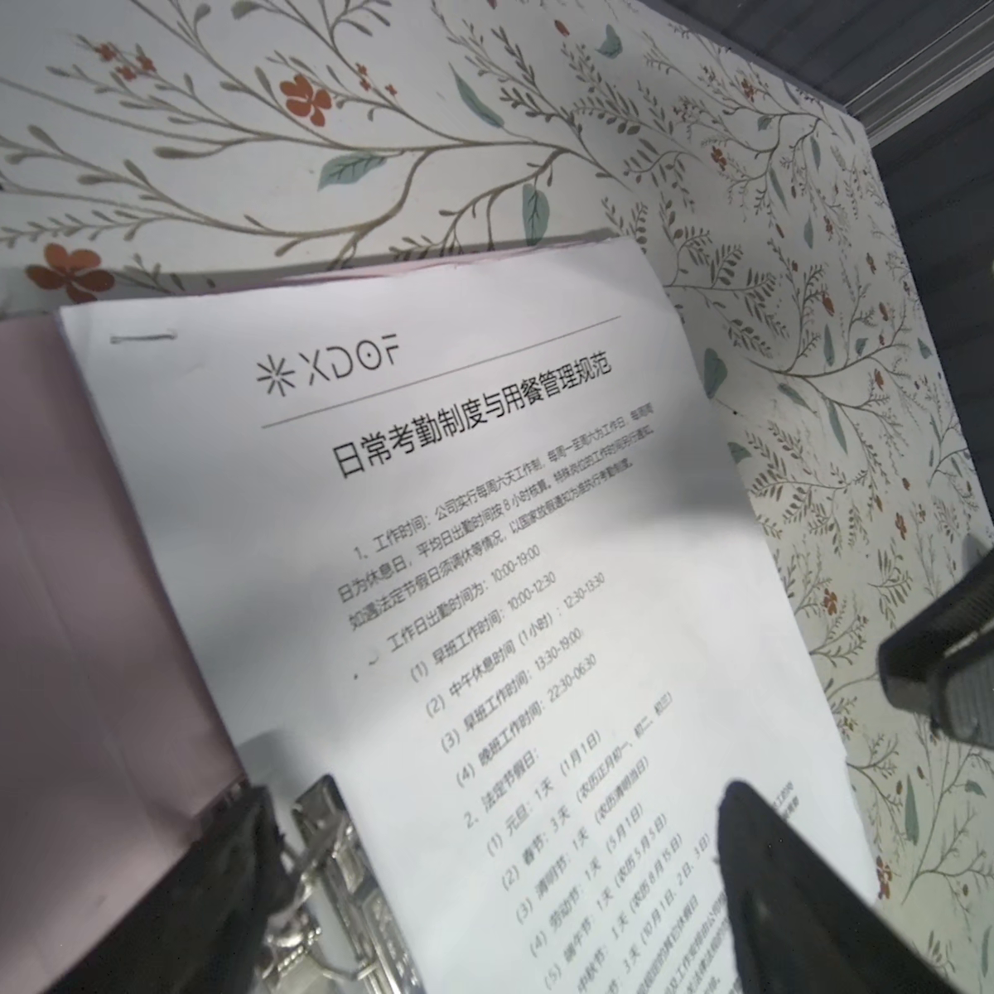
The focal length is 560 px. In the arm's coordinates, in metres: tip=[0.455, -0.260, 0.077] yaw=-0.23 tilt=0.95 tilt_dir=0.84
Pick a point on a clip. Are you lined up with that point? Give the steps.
Clip: pixel (336, 879)
Spot straight below the gripper: (365, 784)
Gap right in the image ≈ -0.005 m
Gap up in the image ≈ -0.018 m
Image right, in the arm's axes = (cos(yaw), sin(yaw)) = (cos(-0.23), sin(-0.23)) = (0.974, -0.228)
Image up, in the arm's axes = (-sin(yaw), cos(yaw)) = (0.228, 0.974)
Move = gap right * image right + gap up * image up = -0.005 * (0.974, -0.228) + (-0.018) * (0.228, 0.974) = (-0.009, -0.016) m
Goal = tip + move = (0.455, -0.260) + (-0.009, -0.016) = (0.446, -0.276) m
Length of the move = sqrt((-0.009)^2 + (-0.016)^2) = 0.018 m
Lined up (within 0.02 m)? 0.018 < 0.02, so yes
